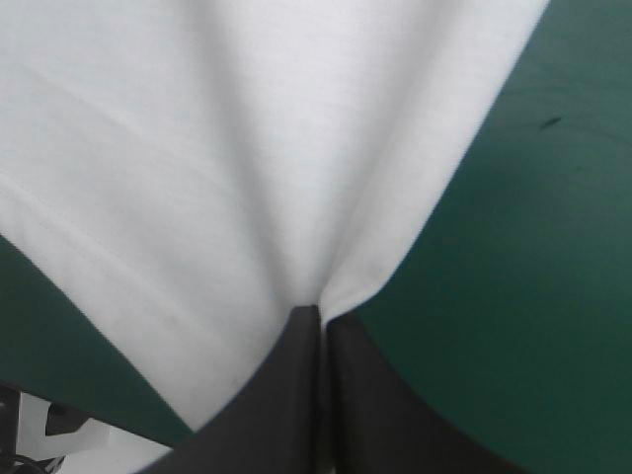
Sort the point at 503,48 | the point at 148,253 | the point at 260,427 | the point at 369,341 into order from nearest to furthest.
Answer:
the point at 260,427 → the point at 369,341 → the point at 503,48 → the point at 148,253

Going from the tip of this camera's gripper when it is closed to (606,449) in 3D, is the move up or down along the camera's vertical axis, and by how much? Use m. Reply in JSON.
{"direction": "down", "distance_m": 0.054}

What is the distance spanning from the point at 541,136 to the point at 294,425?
0.12 meters

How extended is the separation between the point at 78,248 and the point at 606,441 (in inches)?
8.22

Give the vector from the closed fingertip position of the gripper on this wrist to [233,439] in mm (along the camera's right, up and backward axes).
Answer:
(-12, 1, 56)

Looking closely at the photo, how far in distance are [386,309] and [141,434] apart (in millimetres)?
121

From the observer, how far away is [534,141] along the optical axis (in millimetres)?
148

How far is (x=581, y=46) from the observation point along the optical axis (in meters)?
0.14

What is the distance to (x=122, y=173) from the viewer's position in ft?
0.59

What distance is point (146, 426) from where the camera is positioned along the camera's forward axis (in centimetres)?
20.8

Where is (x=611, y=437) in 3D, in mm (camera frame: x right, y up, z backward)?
(108, -81, -178)

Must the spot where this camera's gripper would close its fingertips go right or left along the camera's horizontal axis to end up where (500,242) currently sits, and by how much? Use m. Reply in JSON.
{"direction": "right", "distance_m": 0.059}

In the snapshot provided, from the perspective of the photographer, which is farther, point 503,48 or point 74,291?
point 74,291

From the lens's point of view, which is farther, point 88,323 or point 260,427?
point 88,323

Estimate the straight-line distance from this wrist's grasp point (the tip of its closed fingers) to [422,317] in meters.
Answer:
0.06

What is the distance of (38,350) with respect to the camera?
0.20 metres

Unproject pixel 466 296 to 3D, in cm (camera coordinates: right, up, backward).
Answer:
(5.2, -2.9, -16.9)

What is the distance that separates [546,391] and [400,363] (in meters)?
0.05

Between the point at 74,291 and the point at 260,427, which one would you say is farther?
the point at 74,291

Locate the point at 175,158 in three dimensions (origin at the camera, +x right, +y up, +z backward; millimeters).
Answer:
(-49, 20, -173)

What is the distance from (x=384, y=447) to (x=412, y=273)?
0.11m

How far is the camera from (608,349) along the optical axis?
167mm

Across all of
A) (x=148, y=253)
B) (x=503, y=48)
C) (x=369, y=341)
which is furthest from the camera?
(x=148, y=253)

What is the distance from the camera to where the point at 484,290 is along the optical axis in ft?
0.55

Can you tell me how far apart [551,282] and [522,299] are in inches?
0.42

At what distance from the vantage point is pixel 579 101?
14.3 centimetres

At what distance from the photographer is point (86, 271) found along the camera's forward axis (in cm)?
18.9
